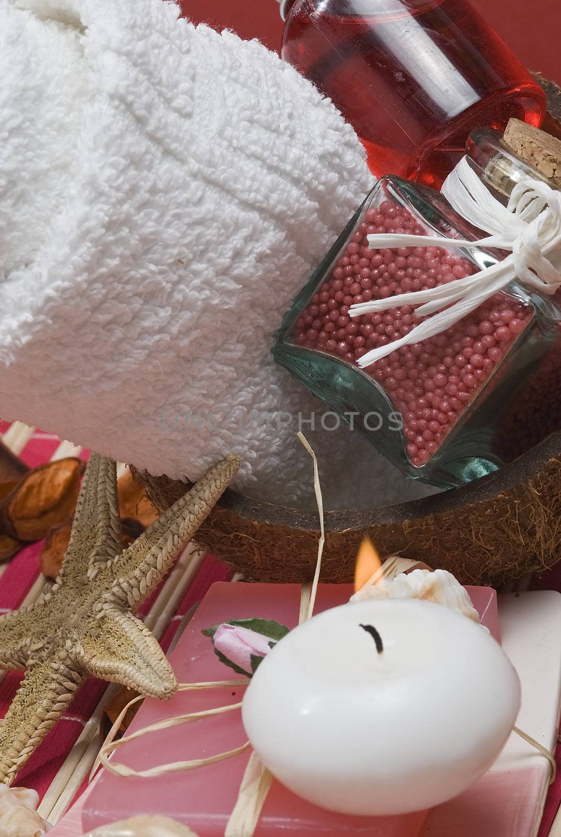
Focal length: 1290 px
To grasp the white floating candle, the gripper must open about 45 mm.
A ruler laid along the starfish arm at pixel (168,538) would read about 40 mm.
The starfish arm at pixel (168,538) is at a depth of 270 mm.
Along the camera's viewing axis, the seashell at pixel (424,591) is 241 mm out.
